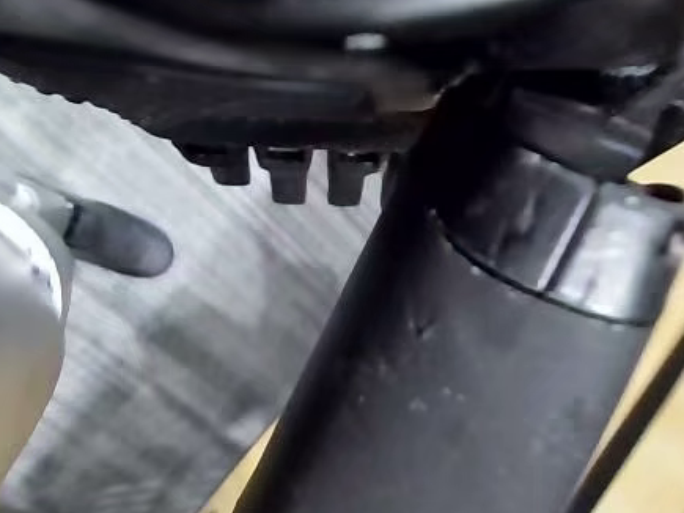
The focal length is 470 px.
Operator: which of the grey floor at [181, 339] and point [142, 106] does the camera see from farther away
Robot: grey floor at [181, 339]
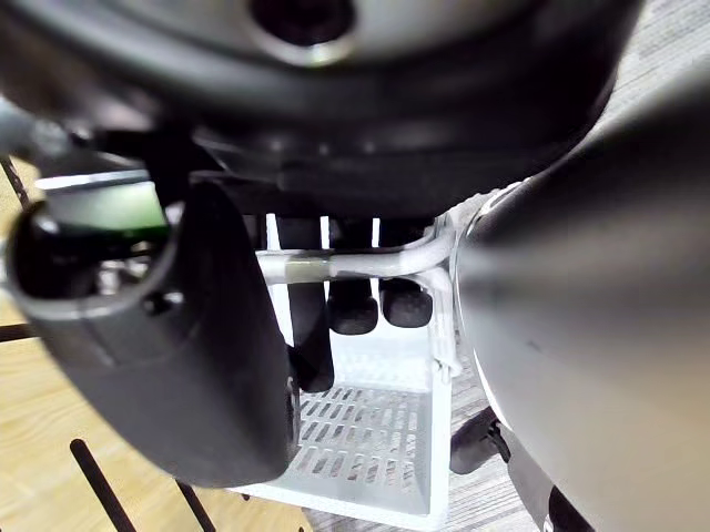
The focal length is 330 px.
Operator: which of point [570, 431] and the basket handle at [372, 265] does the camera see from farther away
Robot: basket handle at [372, 265]
